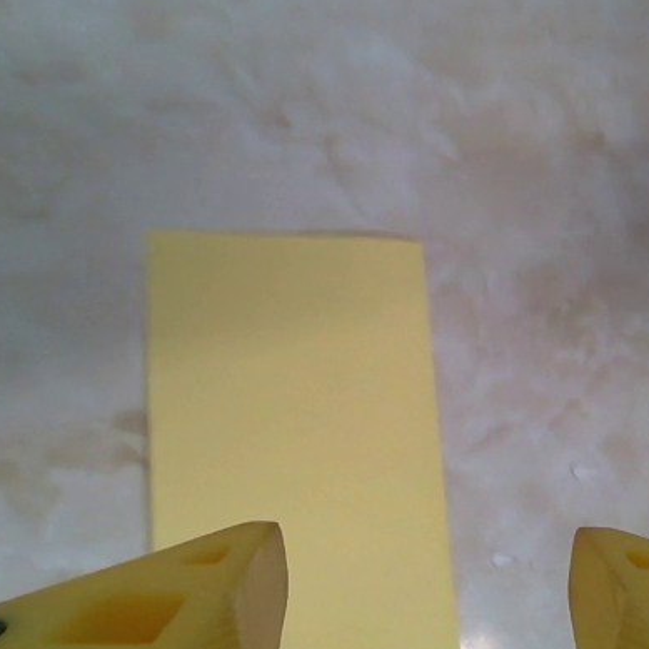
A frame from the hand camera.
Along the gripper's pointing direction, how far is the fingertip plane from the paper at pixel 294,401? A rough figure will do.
The paper at pixel 294,401: 12 cm.
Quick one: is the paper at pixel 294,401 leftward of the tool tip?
yes
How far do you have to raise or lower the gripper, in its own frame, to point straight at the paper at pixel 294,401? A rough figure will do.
It's 5 cm down.
